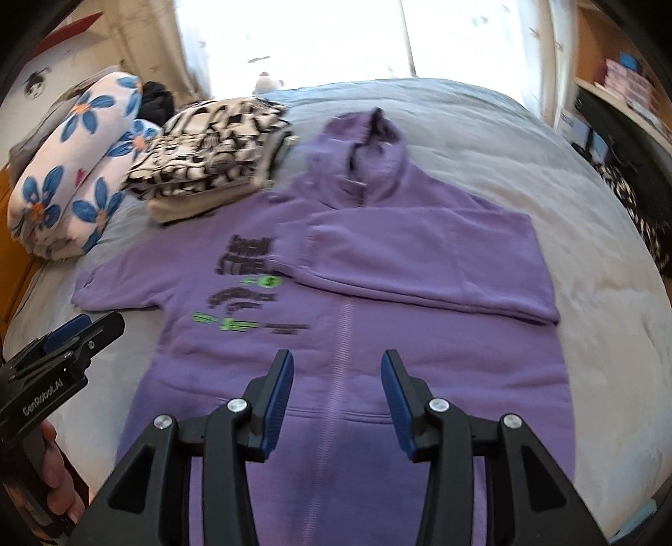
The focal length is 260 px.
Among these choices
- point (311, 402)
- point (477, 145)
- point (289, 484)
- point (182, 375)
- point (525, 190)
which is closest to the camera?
point (289, 484)

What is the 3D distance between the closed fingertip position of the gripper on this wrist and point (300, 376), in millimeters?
124

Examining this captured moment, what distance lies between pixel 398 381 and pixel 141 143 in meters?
1.055

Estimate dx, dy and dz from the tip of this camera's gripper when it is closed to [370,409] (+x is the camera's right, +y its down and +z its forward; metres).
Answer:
(0.028, 0.069, 0.078)

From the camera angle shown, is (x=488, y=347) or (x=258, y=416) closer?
(x=258, y=416)

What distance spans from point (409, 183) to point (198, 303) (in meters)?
0.355

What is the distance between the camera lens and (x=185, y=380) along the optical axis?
0.786 feet

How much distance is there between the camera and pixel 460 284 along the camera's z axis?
0.891ft

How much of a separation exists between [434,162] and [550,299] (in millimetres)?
331

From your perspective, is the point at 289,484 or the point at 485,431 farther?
the point at 289,484

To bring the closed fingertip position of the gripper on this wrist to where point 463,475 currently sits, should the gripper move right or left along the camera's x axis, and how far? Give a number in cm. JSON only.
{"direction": "right", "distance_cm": 3.0}

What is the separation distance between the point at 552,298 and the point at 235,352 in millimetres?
381

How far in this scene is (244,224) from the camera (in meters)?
0.374

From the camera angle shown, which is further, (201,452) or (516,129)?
(516,129)

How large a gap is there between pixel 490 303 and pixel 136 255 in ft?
1.962

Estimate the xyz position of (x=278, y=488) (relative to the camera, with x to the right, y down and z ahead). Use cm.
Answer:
(-4.9, 16.7, 16.5)

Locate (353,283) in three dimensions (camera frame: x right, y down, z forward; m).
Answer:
(0.019, -0.007, 0.291)

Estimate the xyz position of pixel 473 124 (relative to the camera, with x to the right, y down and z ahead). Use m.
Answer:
(0.372, -0.448, 0.517)

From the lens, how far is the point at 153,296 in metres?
0.310

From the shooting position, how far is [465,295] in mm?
261

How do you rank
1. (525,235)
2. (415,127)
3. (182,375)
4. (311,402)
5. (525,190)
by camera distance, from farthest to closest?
1. (415,127)
2. (525,190)
3. (525,235)
4. (182,375)
5. (311,402)

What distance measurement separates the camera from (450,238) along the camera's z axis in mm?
313

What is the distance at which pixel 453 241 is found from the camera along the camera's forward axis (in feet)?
1.011

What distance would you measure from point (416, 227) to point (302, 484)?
32.5 centimetres

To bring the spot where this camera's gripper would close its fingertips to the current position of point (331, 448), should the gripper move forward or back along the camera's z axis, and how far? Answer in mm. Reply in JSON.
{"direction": "forward", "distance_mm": 58}

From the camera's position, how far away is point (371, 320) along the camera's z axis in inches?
10.43

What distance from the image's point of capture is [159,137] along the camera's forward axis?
0.372 m
